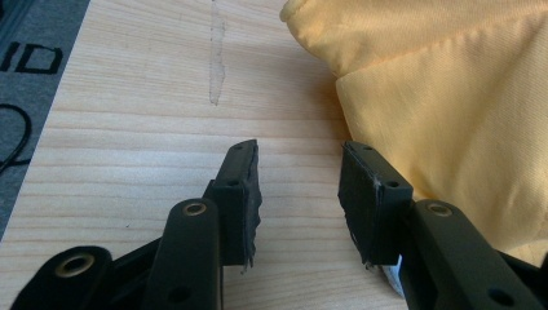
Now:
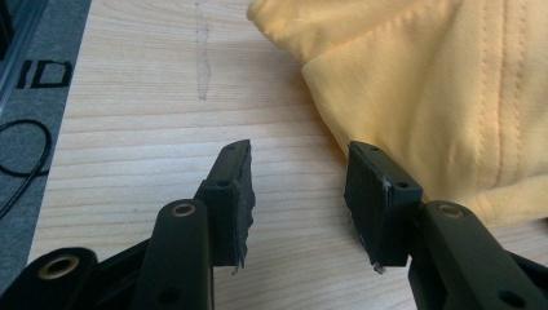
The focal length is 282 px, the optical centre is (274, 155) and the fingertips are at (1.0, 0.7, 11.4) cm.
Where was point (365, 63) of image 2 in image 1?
[414, 83]
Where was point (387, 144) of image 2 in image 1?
[426, 175]
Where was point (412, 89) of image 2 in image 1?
[466, 117]
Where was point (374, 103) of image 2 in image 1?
[417, 129]
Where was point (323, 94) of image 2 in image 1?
[359, 113]
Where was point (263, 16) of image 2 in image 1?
[300, 17]
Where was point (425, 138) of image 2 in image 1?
[478, 175]
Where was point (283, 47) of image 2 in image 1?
[317, 55]
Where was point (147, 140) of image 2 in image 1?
[148, 144]
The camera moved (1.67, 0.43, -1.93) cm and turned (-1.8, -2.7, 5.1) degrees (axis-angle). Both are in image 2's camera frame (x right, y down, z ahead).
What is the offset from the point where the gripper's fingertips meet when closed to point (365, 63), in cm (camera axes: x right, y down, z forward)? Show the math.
Match in image 1: (414, 83)
Lens distortion: small
With the camera's turn undone = (414, 83) rotated by (1.8, 2.7, -5.1) degrees = (425, 58)
Shift in x = 425 - 365 = 60 px
Pixels from centre = 425 - 274 = 151 px
Depth = (focal length × move right - pixels from centre × move ahead) / shift = (282 × 1.67 - 151 × (-1.93)) / 60 = (470.94 - (-291.43)) / 60 = 762.37 / 60 = 12.7 cm
Right of the camera = (x - centre x) × depth / focal length = (365 - 274) × 12.7 / 282 = 4.1 cm
Down from the camera = (y - centre y) × depth / focal length = (63 - 155) × 12.7 / 282 = -4.1 cm
From the fingertips = (right, down, depth) - fingertips = (4.1, -4.1, 12.7) - (1.0, 0.7, 11.4) = (3.1, -4.8, 1.3) cm
Between the fingers? no
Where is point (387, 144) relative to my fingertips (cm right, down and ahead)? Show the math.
Match in image 1: (426, 175)
Lens distortion: small
With the camera's turn undone = (426, 175) rotated by (1.8, 2.7, -5.1) degrees = (444, 152)
Shift in x = 444 - 387 = 57 px
Pixels from centre = 444 - 274 = 170 px
Depth = (focal length × move right - pixels from centre × move ahead) / shift = (282 × 1.67 - 170 × (-1.93)) / 57 = (470.94 - (-328.1)) / 57 = 799.04 / 57 = 14.0 cm
Right of the camera = (x - centre x) × depth / focal length = (387 - 274) × 14.0 / 282 = 5.6 cm
Down from the camera = (y - centre y) × depth / focal length = (144 - 155) × 14.0 / 282 = -0.5 cm
From the fingertips = (right, down, depth) - fingertips = (5.6, -0.5, 14.0) - (1.0, 0.7, 11.4) = (4.6, -1.2, 2.6) cm
Between the fingers? no
